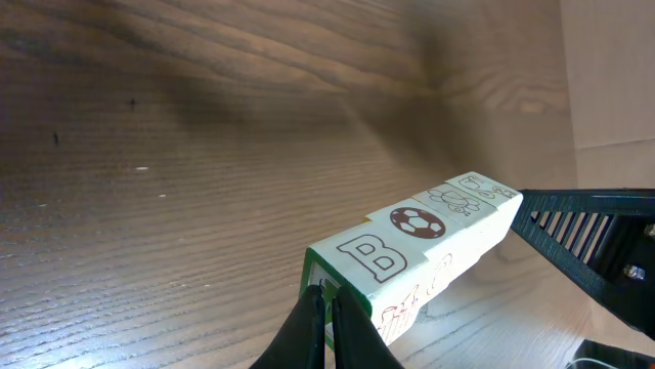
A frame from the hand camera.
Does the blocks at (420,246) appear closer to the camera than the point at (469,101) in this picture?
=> Yep.
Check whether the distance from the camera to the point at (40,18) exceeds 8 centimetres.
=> Yep.
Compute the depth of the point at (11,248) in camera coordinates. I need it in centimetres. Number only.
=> 14.3
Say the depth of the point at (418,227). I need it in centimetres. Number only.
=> 12.0
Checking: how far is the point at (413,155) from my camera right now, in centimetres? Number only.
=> 33.2
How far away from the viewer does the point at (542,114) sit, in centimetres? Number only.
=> 58.0
